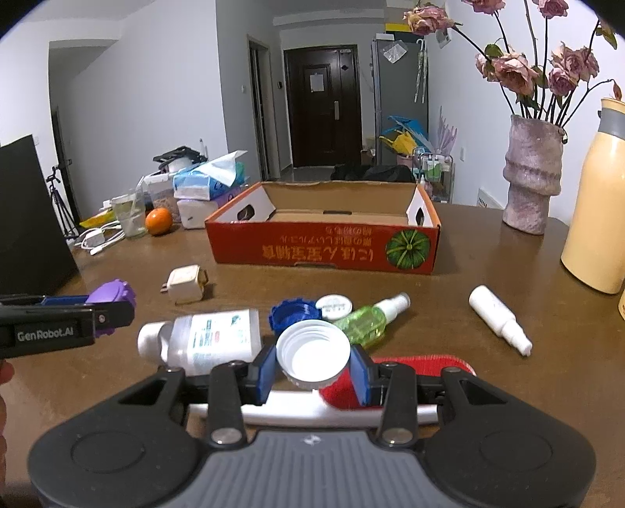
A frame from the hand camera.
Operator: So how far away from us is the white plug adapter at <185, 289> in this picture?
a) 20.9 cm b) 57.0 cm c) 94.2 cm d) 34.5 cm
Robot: d) 34.5 cm
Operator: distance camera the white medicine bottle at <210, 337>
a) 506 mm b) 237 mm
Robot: b) 237 mm
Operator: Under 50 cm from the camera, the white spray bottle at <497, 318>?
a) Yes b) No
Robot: a) Yes
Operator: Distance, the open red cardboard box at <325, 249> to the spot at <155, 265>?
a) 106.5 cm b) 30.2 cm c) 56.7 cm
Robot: b) 30.2 cm
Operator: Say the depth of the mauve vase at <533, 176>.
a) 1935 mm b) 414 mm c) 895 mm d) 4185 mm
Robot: b) 414 mm
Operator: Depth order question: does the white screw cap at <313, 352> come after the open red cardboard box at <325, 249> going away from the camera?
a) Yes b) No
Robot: b) No
